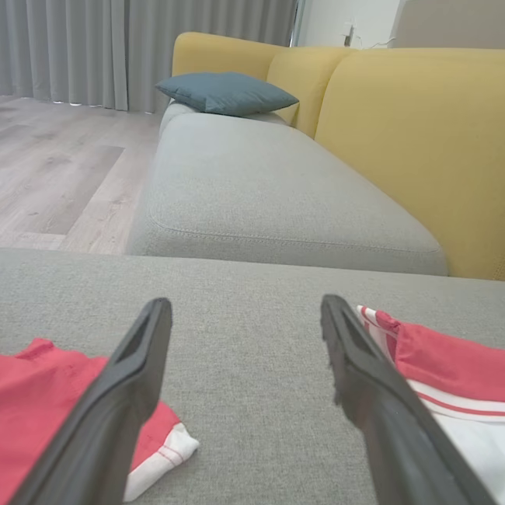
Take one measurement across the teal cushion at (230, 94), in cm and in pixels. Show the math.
Physical span: about 55.6 cm
Endpoints: (165, 94), (290, 94)
Span in pixels = 290 - 165 = 125 px
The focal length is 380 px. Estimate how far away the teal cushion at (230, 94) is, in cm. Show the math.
Depth = focal length * physical span / span in pixels = 380 * 55.6 / 125 = 169.0 cm
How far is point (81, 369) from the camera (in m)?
0.232
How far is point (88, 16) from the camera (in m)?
2.977
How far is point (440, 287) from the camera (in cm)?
44.5
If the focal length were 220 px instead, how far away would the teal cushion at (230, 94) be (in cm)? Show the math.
Depth = focal length * physical span / span in pixels = 220 * 55.6 / 125 = 97.9 cm
